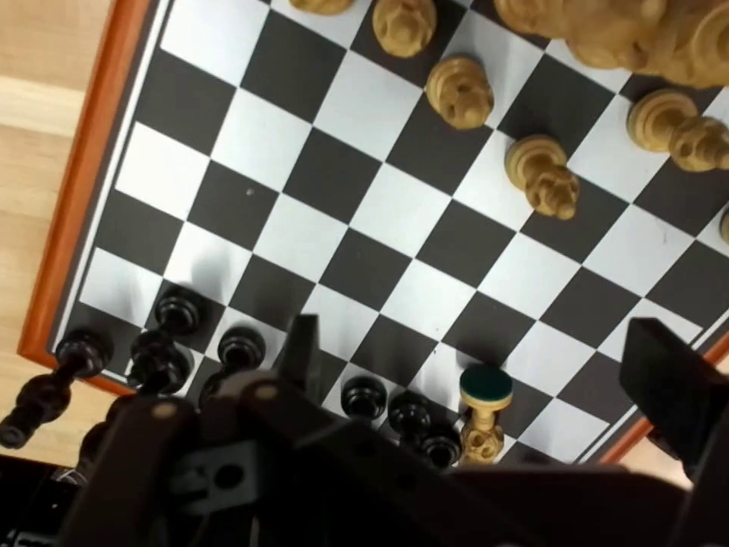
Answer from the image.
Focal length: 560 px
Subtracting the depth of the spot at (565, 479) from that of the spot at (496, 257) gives 0.20 m.
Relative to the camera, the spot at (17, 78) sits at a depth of 0.29 m.
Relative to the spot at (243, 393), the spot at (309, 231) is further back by 0.19 m.
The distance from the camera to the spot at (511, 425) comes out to 0.34 m.
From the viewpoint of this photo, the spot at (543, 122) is 0.26 m away.
